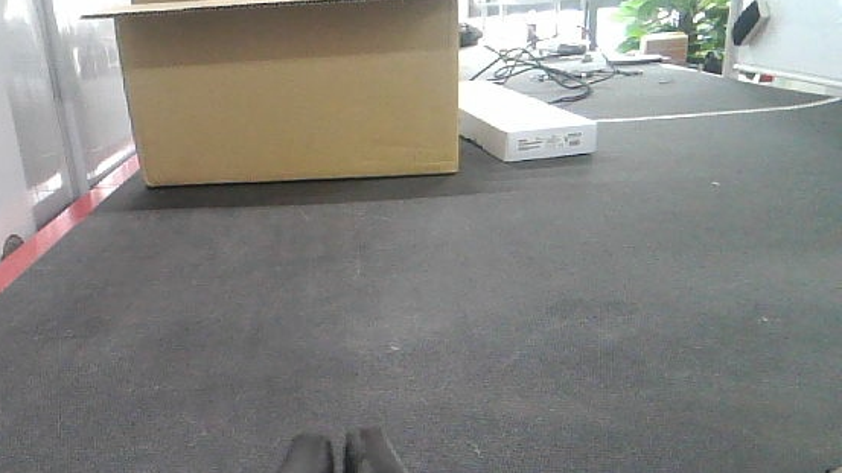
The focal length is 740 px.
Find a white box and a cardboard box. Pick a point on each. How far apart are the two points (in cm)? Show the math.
White box: pixel (518, 128), depth ≈ 110.5 cm
Cardboard box: pixel (332, 84), depth ≈ 103.5 cm
Gap across the image ≈ 27.8 cm
Depth gap = 110.5 - 103.5 = 7.0 cm
Straight-line distance = √(gap across the image² + depth gap²) = √(27.8² + 7.0²) = 28.7 cm
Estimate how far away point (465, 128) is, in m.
1.282
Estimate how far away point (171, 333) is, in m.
0.616
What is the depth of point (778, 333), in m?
0.549
